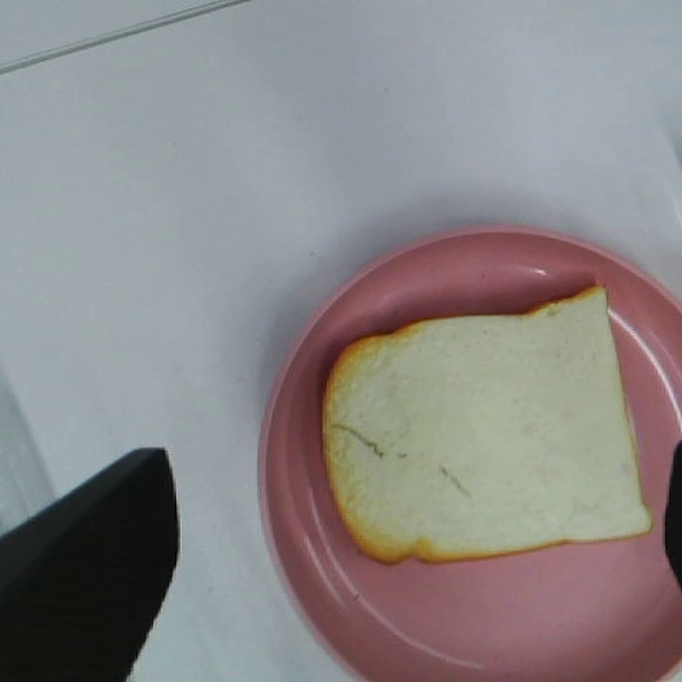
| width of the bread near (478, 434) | 0.130 m |
